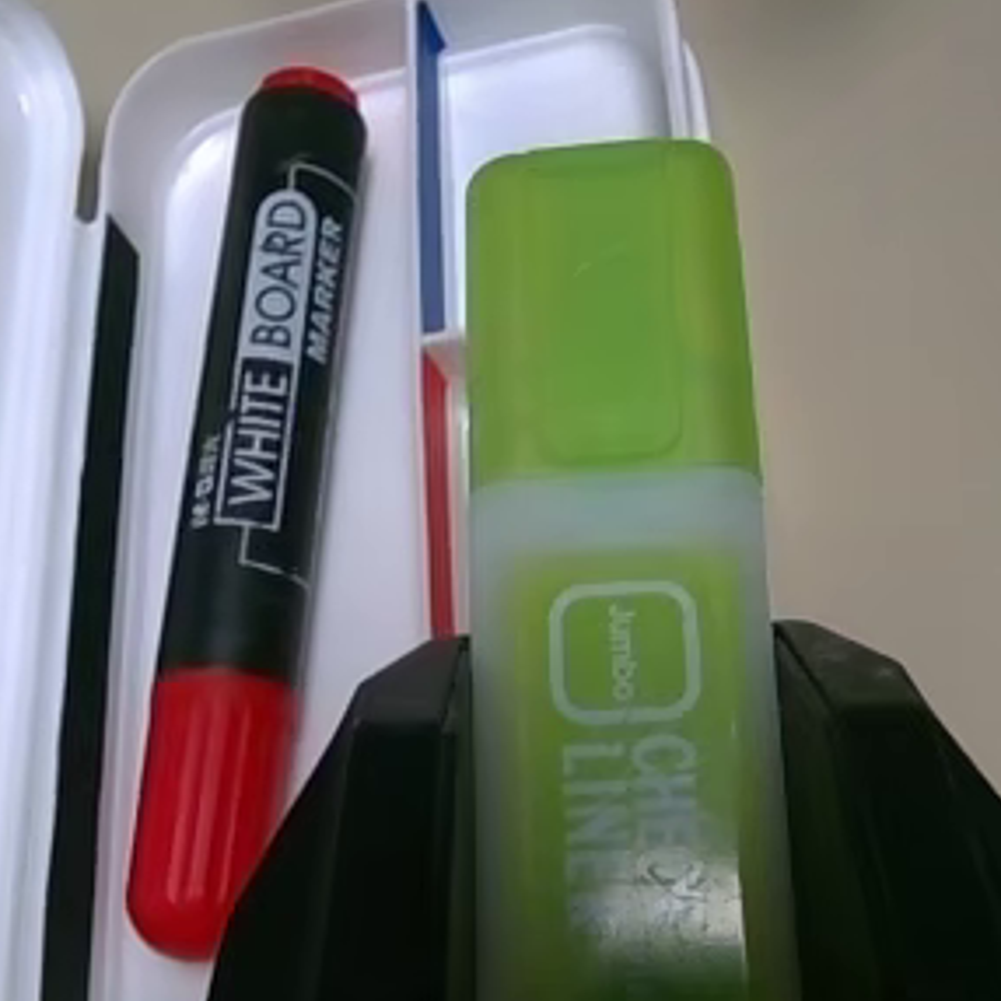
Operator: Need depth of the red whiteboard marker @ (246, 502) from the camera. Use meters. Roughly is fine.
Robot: Looks like 0.17 meters.
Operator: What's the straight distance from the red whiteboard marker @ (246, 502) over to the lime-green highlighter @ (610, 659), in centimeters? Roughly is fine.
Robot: Best guess: 8 centimeters.
